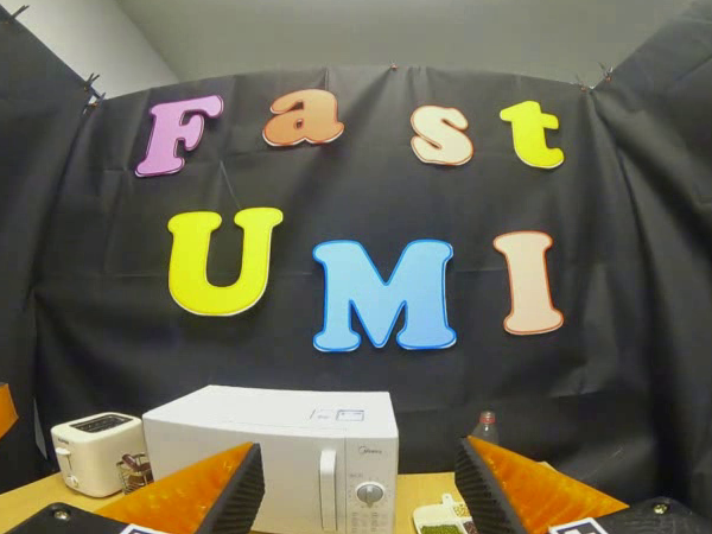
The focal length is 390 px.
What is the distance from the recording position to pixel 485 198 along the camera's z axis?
0.951 m

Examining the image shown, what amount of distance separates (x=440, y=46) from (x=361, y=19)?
1.743 feet

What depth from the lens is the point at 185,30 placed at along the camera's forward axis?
1.839 metres

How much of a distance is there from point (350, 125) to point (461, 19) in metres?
1.531

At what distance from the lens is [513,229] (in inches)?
36.53

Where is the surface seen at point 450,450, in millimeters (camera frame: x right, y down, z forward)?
(231, 501, 802)

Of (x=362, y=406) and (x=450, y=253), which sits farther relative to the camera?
(x=450, y=253)

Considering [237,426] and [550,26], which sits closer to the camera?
[237,426]

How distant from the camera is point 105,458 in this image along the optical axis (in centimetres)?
52.5

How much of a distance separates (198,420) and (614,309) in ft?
3.284

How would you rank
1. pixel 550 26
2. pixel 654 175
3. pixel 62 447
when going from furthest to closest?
pixel 550 26
pixel 654 175
pixel 62 447

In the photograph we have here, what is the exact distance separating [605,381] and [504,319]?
13.77 inches

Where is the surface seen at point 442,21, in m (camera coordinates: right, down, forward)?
(0.505, -1.663, 1.783)

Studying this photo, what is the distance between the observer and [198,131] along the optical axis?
3.347 ft

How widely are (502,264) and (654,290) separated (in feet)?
1.449

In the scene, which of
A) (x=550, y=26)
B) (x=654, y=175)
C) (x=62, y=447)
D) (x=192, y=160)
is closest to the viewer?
(x=62, y=447)

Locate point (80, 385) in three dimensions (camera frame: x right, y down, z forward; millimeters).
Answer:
(-816, 380, 854)

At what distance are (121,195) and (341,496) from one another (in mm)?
1065

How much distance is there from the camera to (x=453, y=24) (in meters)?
1.784

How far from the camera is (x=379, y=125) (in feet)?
3.346

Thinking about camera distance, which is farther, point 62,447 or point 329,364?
point 329,364

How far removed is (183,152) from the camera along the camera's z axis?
101.6cm

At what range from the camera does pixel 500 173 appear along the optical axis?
0.968 metres
